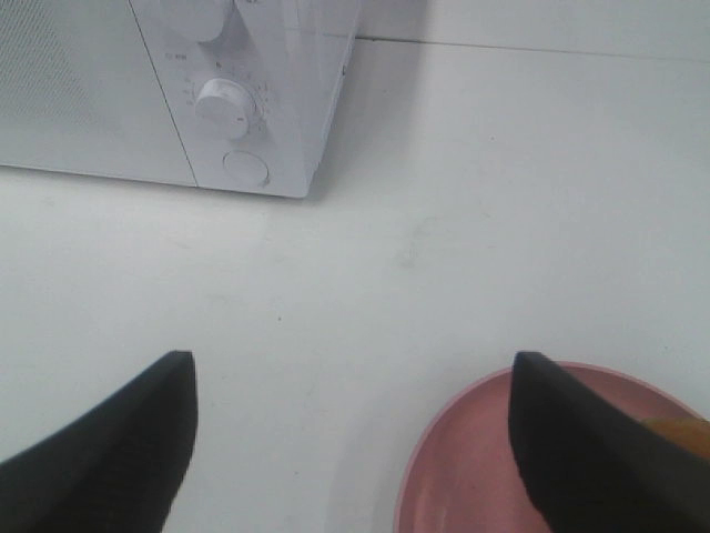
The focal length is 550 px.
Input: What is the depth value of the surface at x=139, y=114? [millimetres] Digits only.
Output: 396
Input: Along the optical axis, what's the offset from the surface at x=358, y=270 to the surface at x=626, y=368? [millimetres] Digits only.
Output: -56
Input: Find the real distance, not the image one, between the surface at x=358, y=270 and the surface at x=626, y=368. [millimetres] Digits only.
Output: 186
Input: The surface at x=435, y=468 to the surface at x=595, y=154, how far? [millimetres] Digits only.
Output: 299
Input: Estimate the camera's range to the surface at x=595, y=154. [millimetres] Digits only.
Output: 469
